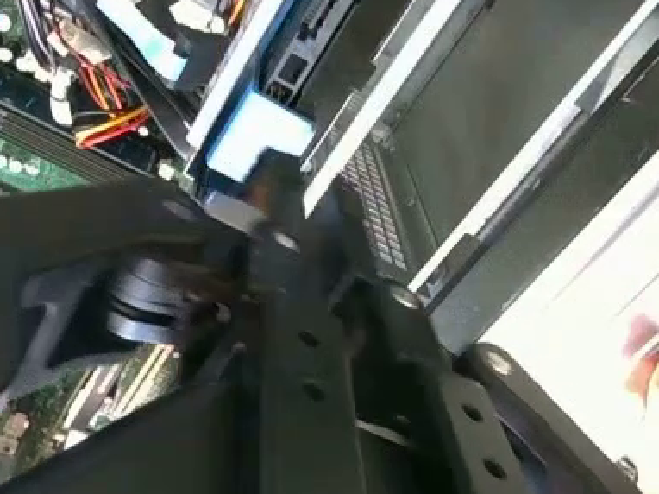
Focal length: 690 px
What's the as-the-crow-flies distance from the point at 342,491 to the point at 335,111? Give it in mm.

140 millimeters

What's the as-the-crow-flies distance from the point at 518,325 to the point at 347,261? Give it in mm.

334 millimeters

What's the as-the-crow-flies distance from the point at 52,145 to the point at 533,341? Give it in mm.

311 millimeters

Find the difference in distance from the camera, the point at 533,341 versus the point at 206,425. Give it in mm.

370 millimeters

Which one is deeper in the image, the point at 52,145 or the point at 335,111?

The point at 52,145

Quick one: depth of the point at 342,491? Give it in mm.

70 millimeters

